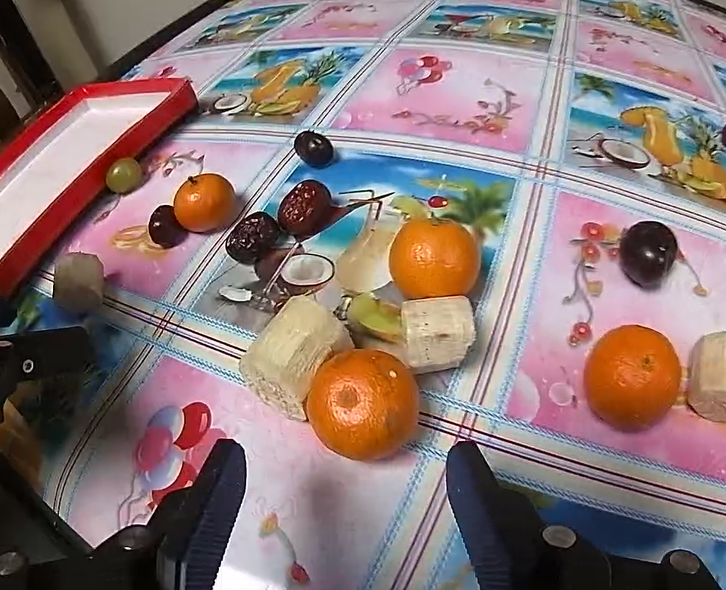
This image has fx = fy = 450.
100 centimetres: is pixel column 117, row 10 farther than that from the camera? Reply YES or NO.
YES
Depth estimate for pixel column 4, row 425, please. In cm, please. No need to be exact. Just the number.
18
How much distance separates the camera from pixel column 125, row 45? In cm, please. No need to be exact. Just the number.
167
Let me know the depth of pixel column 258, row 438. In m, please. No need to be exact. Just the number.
0.16
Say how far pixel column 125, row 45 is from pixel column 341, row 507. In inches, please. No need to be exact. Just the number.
89
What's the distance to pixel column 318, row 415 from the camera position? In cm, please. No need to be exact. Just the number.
14
